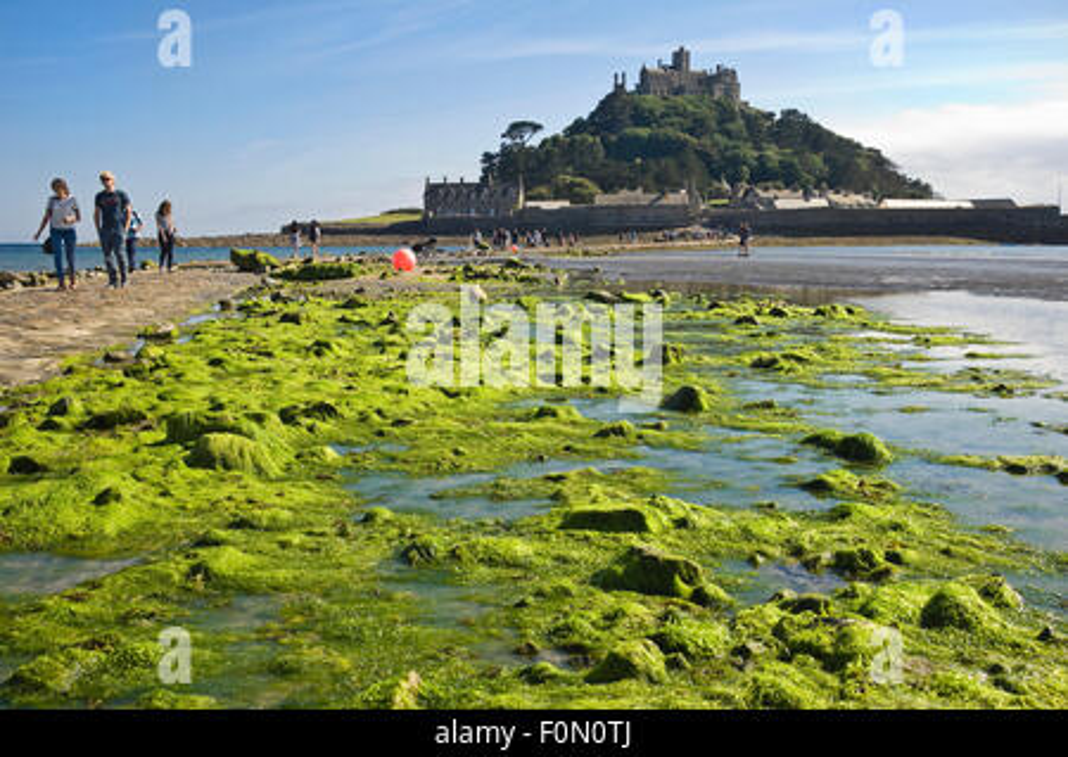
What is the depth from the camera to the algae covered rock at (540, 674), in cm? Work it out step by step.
Edges: (520, 675), (565, 671)
Physical span parallel to the image plane ~ 18.7 cm
Apparent span = sqrt((565 - 520)**2 + (675 - 671)**2) = 45 px
Focal length ~ 910 px
Distance = focal length * physical span / apparent span = 910 * 18.7 / 45 = 378.2 cm
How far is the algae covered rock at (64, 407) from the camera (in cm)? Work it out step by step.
Edges: (48, 409), (81, 404)
Physical span parallel to the image plane ~ 29.4 cm
Apparent span = sqrt((81 - 48)**2 + (409 - 404)**2) = 33 px
Distance = focal length * physical span / apparent span = 910 * 29.4 / 33 = 810.7 cm
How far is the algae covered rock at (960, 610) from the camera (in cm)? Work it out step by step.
Edges: (919, 612), (1000, 620)
Physical span parallel to the image plane ~ 39.9 cm
Apparent span = sqrt((1000 - 919)**2 + (620 - 612)**2) = 81 px
Distance = focal length * physical span / apparent span = 910 * 39.9 / 81 = 448.3 cm
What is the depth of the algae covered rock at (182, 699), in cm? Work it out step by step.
Edges: (138, 702), (218, 703)
Physical span parallel to the image plane ~ 30.8 cm
Apparent span = sqrt((218 - 138)**2 + (703 - 702)**2) = 80 px
Distance = focal length * physical span / apparent span = 910 * 30.8 / 80 = 350.4 cm
